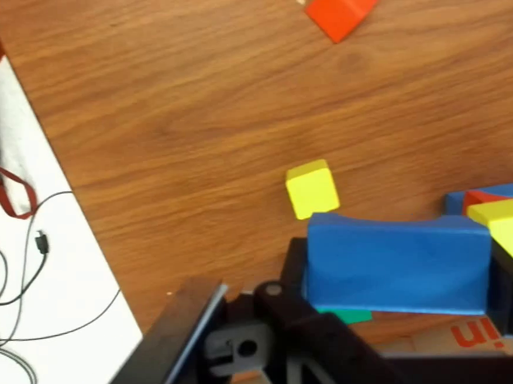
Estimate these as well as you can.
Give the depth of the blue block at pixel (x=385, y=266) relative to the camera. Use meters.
0.147

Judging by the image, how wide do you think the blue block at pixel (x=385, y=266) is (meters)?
0.031

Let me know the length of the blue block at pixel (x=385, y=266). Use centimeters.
6.2

